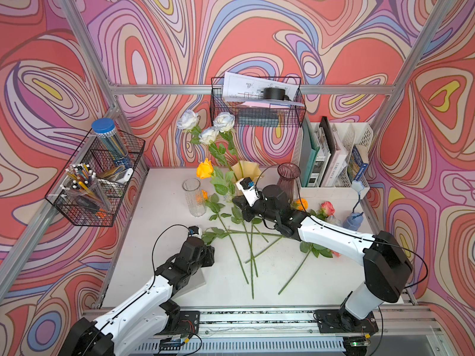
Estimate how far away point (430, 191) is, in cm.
75.9
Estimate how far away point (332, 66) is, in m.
0.874
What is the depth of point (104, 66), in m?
0.845
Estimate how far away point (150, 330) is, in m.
0.576
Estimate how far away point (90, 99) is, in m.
0.816
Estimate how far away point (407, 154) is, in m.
0.856
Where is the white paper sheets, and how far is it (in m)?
(237, 87), 0.871 m
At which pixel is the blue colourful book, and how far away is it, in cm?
(358, 163), 101.8 cm
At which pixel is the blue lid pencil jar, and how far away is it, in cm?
(105, 128), 70.1 cm
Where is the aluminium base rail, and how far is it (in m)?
(231, 333), 0.735 m
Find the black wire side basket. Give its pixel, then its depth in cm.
(89, 190), 62.5 cm
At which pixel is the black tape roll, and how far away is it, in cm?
(279, 93), 83.7 cm
